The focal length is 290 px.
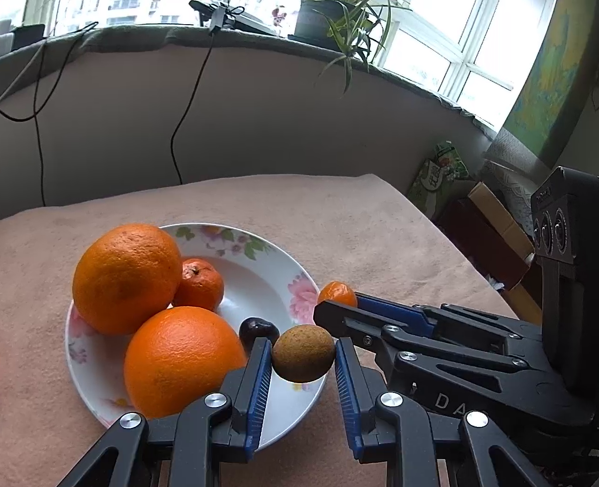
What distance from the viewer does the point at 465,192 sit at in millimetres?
755

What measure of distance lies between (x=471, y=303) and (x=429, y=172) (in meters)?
0.582

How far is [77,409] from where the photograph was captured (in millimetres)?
114

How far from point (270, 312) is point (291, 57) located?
1.364 ft

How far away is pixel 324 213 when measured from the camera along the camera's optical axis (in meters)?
0.348

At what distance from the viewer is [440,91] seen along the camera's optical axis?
163.2 centimetres

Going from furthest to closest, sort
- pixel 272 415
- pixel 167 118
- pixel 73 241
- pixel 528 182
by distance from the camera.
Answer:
pixel 528 182 > pixel 167 118 > pixel 73 241 > pixel 272 415

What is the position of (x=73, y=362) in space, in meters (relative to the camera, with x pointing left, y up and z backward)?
(0.129, -0.063, -0.114)

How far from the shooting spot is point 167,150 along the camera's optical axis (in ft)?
1.314

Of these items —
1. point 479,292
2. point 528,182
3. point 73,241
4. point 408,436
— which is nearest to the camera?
point 408,436

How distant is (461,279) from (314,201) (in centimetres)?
21.6

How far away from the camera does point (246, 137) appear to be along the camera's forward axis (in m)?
0.465

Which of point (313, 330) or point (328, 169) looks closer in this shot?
point (313, 330)

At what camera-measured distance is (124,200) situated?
0.901 feet

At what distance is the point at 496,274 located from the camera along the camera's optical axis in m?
0.676

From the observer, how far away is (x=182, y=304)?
0.173 metres

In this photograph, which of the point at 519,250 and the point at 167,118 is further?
the point at 519,250

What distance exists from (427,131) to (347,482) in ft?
2.603

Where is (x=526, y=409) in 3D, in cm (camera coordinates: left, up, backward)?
(-6.9, -4.8, -5.5)

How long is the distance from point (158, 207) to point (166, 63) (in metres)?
0.225

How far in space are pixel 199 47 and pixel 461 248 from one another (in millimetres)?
814

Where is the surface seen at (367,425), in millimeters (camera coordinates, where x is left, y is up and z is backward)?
(-19, -49, -65)

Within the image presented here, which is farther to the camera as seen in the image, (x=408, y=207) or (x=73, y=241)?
(x=408, y=207)
